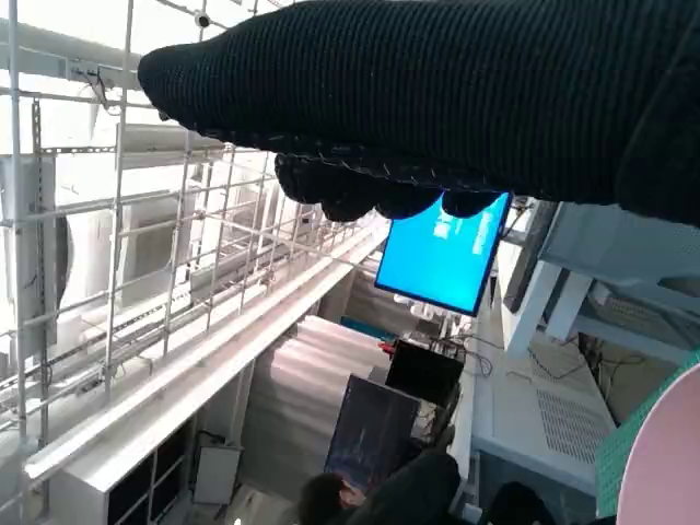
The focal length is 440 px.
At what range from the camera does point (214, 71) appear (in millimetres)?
70

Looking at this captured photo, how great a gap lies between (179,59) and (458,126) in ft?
0.16

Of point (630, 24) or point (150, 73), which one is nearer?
point (630, 24)

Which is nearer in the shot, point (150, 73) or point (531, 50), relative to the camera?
point (531, 50)

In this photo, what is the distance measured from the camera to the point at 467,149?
2.39 inches

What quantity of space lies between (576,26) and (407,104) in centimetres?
2.2

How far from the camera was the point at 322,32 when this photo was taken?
0.204ft

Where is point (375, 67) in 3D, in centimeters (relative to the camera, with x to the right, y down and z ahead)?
(0.4, -2.7, 6.0)

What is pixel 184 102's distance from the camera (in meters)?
0.07

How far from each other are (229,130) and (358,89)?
2.4 cm

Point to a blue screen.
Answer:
(443, 256)

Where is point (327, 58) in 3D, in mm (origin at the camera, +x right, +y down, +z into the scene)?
(-3, -29, 62)

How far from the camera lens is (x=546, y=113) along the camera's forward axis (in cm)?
5.5

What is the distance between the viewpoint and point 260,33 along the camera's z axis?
0.07 m

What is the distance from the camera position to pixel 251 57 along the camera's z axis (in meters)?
0.07

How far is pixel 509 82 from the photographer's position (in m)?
0.06
